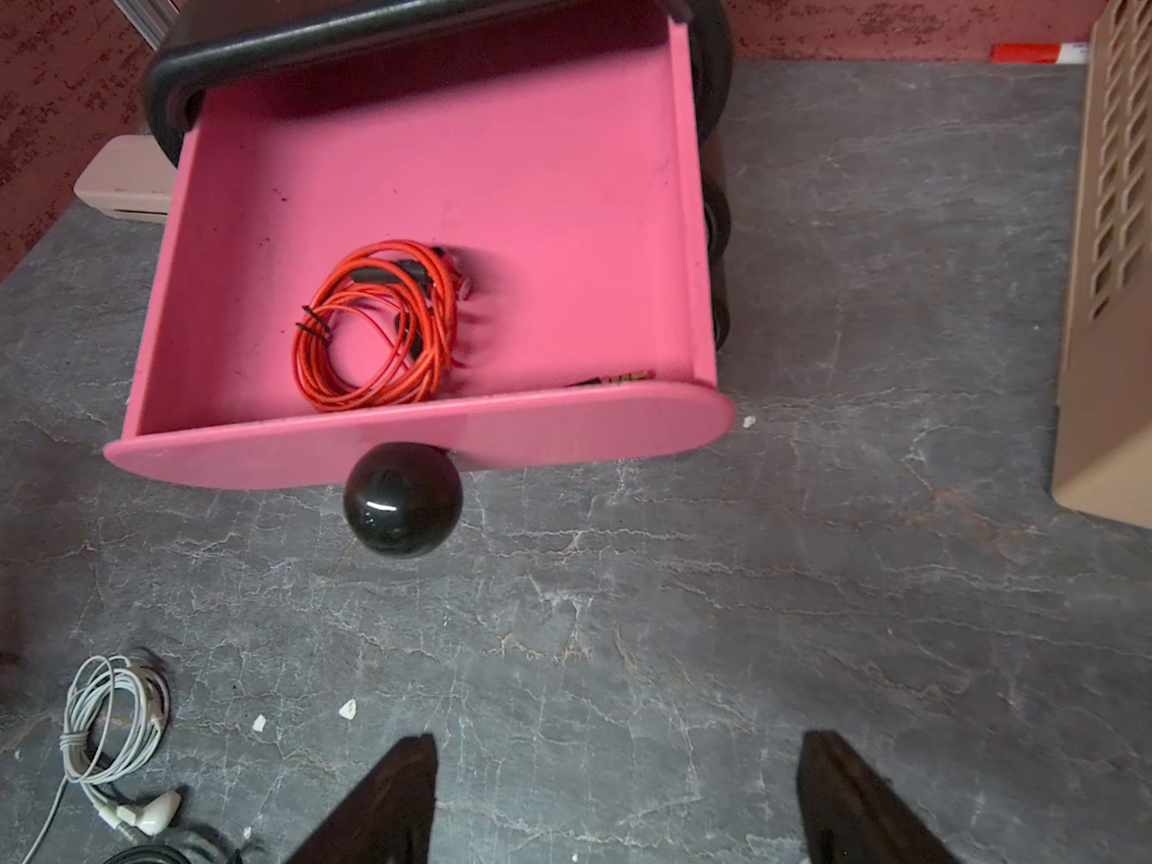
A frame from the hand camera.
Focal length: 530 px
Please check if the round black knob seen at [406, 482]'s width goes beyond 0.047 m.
no
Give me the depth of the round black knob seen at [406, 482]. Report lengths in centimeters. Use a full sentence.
The camera sees the round black knob seen at [406, 482] at a depth of 13.6 cm.
